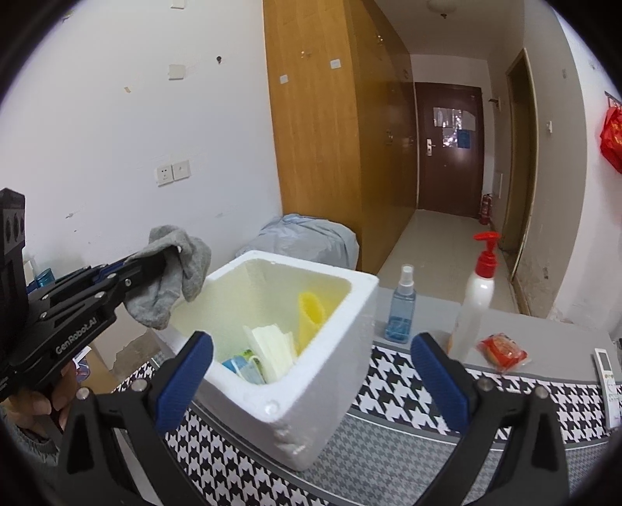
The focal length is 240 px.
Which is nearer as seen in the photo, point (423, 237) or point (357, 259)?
point (357, 259)

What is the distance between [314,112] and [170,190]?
0.91m

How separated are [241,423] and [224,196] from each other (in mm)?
1241

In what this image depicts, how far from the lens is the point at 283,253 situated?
4.055 ft

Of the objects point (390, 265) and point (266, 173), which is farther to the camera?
point (390, 265)

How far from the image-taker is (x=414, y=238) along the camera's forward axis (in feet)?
8.09

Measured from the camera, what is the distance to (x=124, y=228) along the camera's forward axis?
77.2 cm

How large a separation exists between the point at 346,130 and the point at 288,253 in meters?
0.75

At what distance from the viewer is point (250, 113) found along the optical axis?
1188 millimetres

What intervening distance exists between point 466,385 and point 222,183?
1.33m

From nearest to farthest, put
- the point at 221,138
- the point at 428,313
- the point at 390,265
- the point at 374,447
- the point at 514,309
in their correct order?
the point at 374,447
the point at 428,313
the point at 221,138
the point at 514,309
the point at 390,265

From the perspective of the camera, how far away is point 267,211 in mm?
1532

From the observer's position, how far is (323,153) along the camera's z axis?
130.4 centimetres

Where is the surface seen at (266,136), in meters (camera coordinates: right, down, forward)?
(-0.288, -0.820, 1.352)

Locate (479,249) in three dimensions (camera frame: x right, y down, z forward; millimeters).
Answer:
(1833, -171, 2121)

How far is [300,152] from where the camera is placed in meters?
1.37

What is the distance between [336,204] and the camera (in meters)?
1.42
